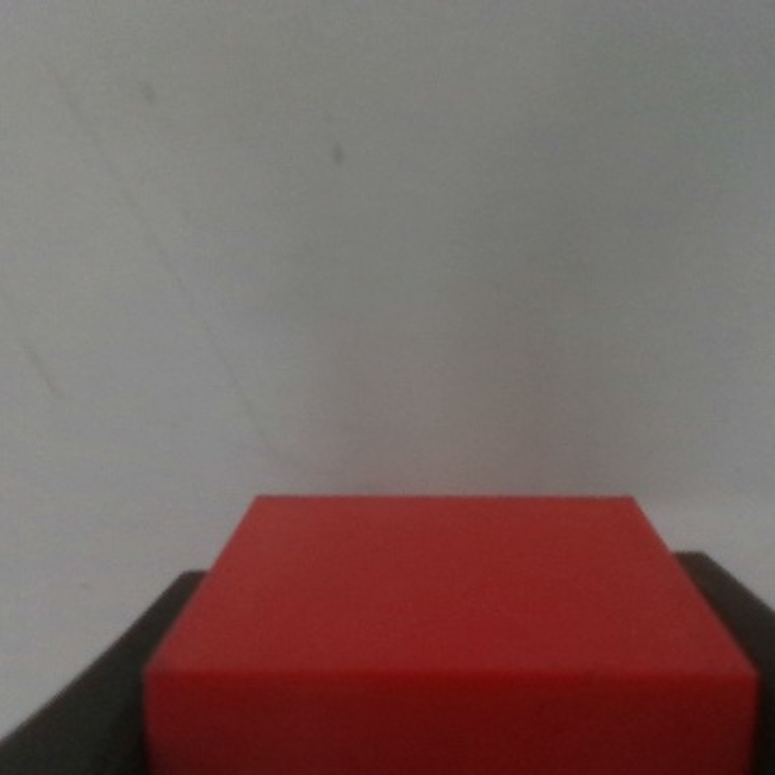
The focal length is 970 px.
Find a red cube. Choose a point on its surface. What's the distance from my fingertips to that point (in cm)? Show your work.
Where the fingertips would meet: pixel (454, 626), depth ≈ 11.9 cm
Red cube: pixel (429, 636), depth ≈ 8.9 cm
Forward = object depth - fingertip depth = 8.9 - 11.9 = -3.0 cm
Right of the fingertips ≈ -0.3 cm
Down from the fingertips ≈ -0.6 cm
Total distance = √(forward² + right² + down²) = √((-3.0)² + (-0.3)² + (-0.6)²) = 3.1 cm
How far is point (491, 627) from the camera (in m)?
0.091
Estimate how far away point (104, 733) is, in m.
0.080
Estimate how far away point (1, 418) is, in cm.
15.9
